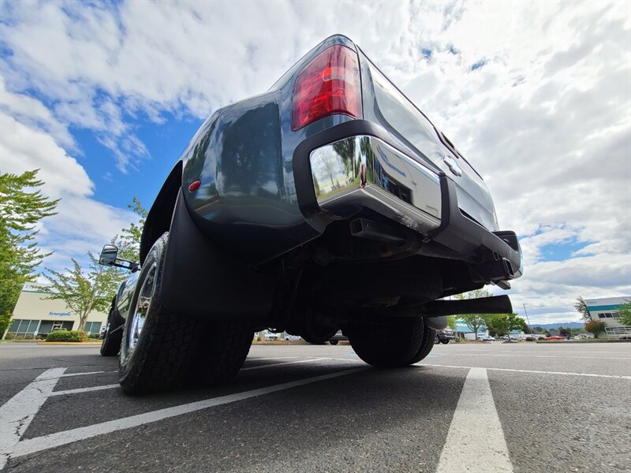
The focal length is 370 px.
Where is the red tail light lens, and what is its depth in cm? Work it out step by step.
Position in the image: (327, 87)
Endpoints: (293, 129), (356, 53)
Span in the image = sqrt((356 - 293)^2 + (129 - 53)^2) = 99 px
True span: about 43.2 cm
Distance = focal length * true span / span in the image = 370 * 43.2 / 99 = 161.5 cm
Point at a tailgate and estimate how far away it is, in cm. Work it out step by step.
Position in the image: (423, 142)
Endpoints: (359, 52), (496, 229)
Span in the image = sqrt((496 - 359)^2 + (229 - 52)^2) = 224 px
True span: about 116.6 cm
Distance = focal length * true span / span in the image = 370 * 116.6 / 224 = 192.6 cm
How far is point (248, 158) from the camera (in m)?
1.779
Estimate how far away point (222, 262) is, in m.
1.949
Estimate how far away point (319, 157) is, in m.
1.467
